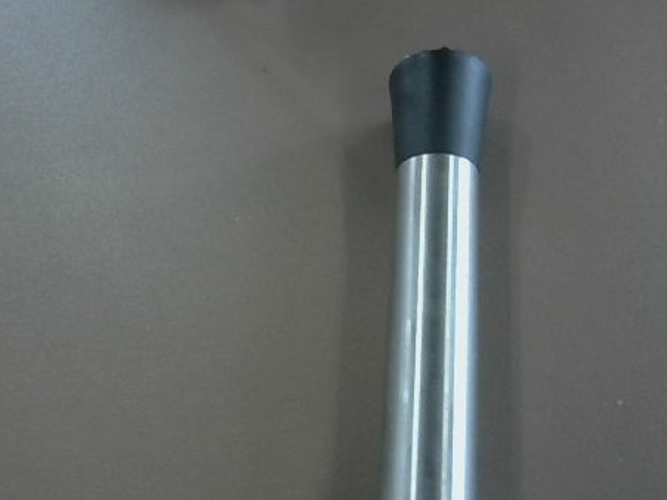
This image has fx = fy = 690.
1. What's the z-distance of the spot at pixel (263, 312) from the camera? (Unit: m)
about 0.211 meters
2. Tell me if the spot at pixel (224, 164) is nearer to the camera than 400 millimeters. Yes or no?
yes
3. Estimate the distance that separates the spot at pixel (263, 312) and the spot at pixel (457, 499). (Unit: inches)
about 3.2 inches
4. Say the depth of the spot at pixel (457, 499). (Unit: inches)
about 6.4 inches
